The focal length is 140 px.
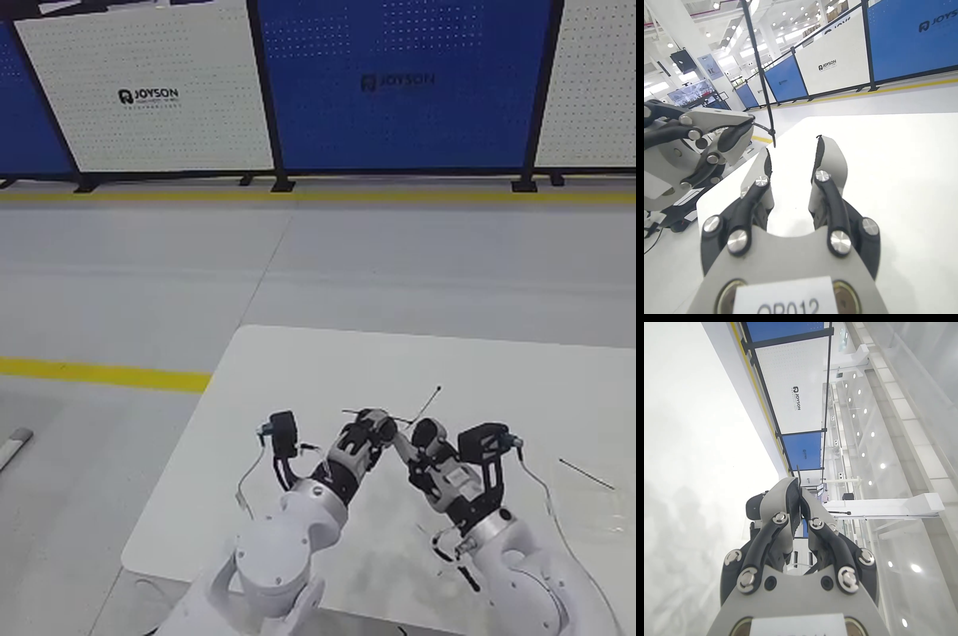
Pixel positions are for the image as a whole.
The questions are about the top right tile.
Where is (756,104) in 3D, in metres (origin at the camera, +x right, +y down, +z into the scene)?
(-1.552, -1.873, 4.599)

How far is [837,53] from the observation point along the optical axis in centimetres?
214.0

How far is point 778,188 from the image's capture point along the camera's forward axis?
35.3 cm

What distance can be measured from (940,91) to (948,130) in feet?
5.695

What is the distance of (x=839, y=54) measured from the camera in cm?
212.8

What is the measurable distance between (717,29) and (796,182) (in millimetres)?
6804

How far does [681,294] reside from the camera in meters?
0.981

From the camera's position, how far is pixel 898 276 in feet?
0.544

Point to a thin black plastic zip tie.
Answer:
(759, 65)

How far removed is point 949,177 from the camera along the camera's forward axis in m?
0.224

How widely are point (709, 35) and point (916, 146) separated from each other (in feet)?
22.926

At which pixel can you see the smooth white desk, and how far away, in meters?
(899, 167), 0.269 meters

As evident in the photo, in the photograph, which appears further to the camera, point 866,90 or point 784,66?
point 784,66

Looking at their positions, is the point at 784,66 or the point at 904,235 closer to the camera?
the point at 904,235

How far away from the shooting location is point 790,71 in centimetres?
289.6

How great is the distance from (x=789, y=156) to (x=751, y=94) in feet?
15.786

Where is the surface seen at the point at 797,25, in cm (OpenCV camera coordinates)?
(-11.3, -507.6, 490.5)

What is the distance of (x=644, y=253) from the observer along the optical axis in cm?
146.0
